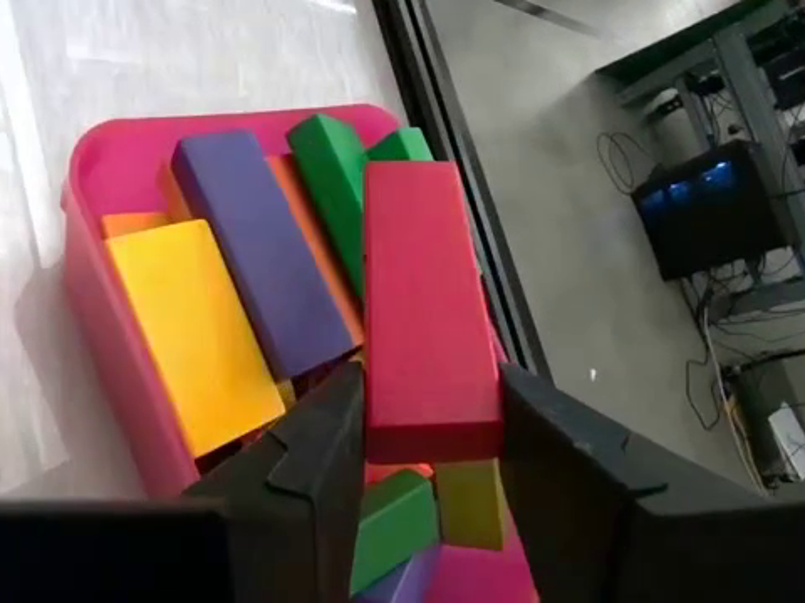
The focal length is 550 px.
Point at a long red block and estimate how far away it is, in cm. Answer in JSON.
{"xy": [433, 416], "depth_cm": 9.3}
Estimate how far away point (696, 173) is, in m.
2.147
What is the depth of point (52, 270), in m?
0.186
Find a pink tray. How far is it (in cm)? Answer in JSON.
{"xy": [121, 153], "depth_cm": 15.0}
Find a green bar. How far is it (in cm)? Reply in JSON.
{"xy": [399, 526], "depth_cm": 17.9}
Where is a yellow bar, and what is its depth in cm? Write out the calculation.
Location: (170, 262)
Opposite edges: (156, 227), (240, 436)
Apparent size = √((240 - 156)² + (436 - 227)²) = 225 px
True size ≈ 6.0 cm
Depth = focal length · true size / apparent size = 550 · 6.0 / 225 = 14.7 cm
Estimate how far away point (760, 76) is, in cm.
204.5
